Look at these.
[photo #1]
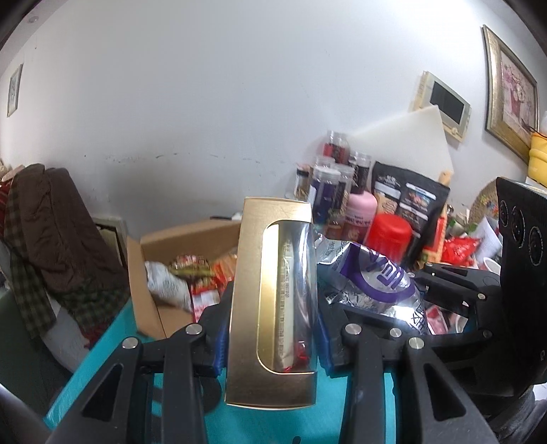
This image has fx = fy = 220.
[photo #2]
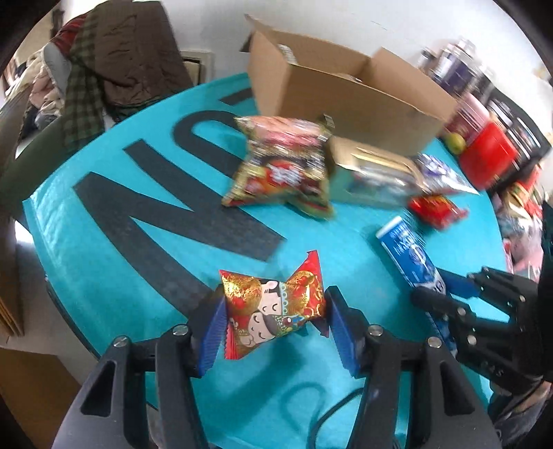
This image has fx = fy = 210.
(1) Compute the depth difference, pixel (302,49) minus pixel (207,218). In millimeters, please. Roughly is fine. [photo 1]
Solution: My estimate is -264 mm.
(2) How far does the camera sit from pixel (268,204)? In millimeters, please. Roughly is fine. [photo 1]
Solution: 112 mm or so.
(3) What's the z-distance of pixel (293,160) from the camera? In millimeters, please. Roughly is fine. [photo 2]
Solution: Around 140 mm.
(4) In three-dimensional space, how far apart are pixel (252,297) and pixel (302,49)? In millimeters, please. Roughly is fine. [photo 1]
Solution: Looks like 649 mm.
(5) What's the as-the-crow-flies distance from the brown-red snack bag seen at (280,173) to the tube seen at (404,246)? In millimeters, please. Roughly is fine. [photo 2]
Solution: 111 mm
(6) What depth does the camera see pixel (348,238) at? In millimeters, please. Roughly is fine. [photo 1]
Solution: It's roughly 554 mm from the lens.
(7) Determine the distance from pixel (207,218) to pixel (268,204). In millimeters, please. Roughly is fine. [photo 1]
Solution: Approximately 658 mm.
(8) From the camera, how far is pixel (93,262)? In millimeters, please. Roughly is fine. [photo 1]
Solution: 616 mm from the camera.
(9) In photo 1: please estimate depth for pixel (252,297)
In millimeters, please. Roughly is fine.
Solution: Close to 86 mm.
